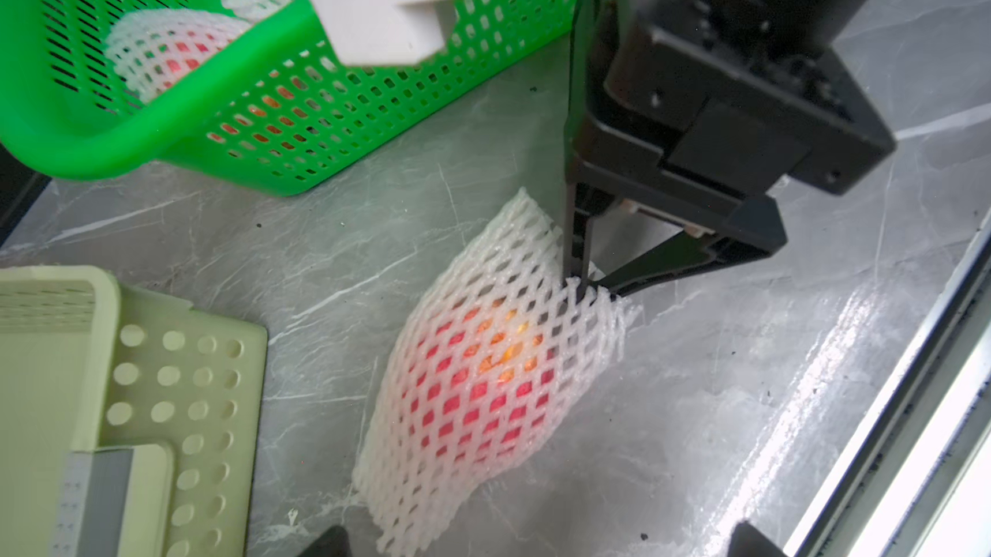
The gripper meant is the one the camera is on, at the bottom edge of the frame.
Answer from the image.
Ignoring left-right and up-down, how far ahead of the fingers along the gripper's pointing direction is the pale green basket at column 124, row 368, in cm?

around 6.9 centimetres

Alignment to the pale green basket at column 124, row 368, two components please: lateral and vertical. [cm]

left 16.6 centimetres / up 0.5 centimetres

